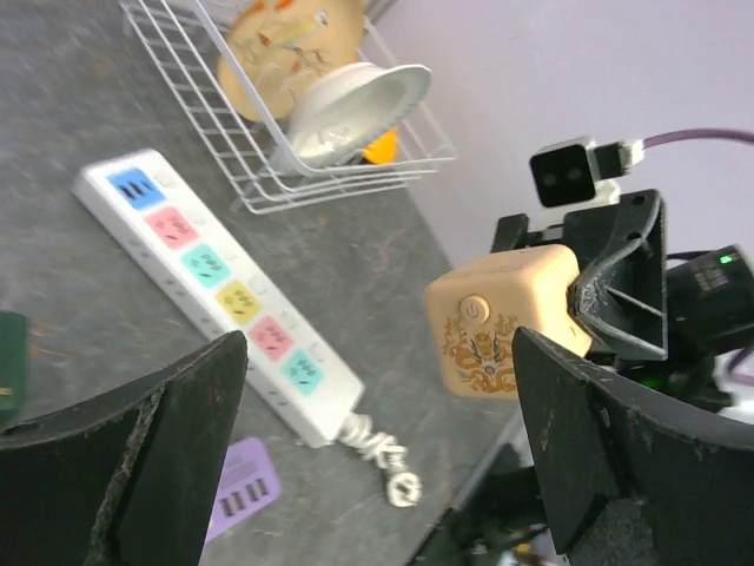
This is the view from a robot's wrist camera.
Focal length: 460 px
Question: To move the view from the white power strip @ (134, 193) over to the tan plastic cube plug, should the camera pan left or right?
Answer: right

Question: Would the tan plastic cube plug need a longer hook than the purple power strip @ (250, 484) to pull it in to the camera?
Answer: no

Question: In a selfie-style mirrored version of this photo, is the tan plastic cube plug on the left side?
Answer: yes

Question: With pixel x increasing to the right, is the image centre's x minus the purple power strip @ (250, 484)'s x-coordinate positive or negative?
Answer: positive

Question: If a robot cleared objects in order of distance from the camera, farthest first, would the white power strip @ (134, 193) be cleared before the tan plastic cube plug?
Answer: yes

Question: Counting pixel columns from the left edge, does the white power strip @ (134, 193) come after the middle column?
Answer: no

